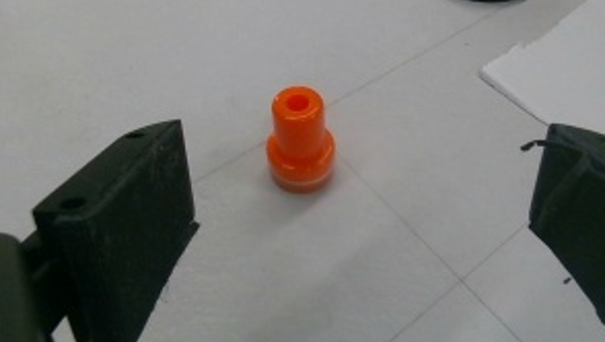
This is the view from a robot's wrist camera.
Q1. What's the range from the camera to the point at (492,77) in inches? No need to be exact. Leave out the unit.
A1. 8

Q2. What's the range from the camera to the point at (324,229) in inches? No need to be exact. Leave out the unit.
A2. 6

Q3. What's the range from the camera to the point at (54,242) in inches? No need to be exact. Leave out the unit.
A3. 3

